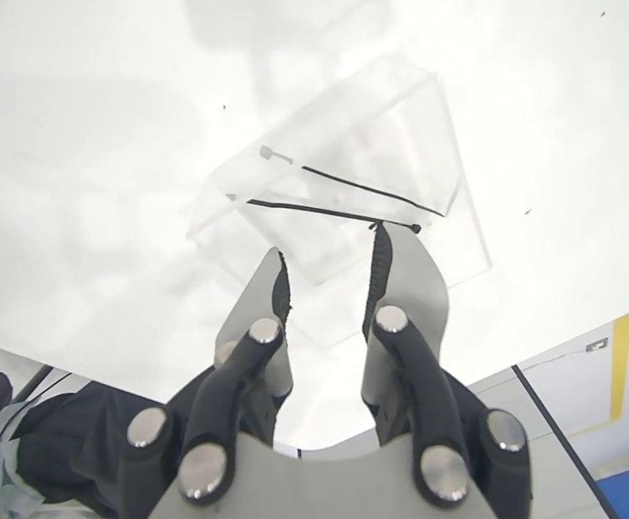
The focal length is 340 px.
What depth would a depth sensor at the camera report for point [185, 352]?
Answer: ~21 centimeters
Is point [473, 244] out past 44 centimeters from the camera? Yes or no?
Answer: No
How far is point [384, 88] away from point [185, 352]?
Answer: ~19 centimeters
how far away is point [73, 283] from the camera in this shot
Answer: ~17 centimeters
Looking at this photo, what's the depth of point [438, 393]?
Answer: ~7 centimeters
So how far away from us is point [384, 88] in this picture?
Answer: ~13 centimeters
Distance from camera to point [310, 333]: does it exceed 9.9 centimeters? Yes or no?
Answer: Yes
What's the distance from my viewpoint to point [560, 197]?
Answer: ~17 centimeters
